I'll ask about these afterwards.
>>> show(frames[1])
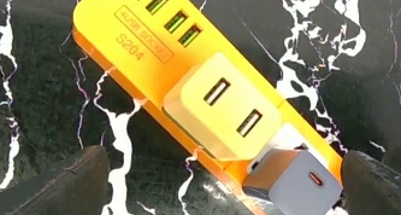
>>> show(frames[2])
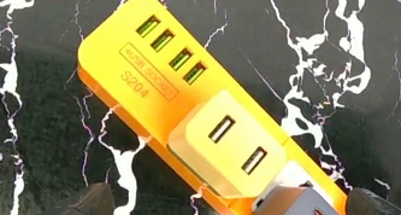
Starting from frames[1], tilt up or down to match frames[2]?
Up

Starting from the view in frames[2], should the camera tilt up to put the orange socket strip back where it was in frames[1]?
No

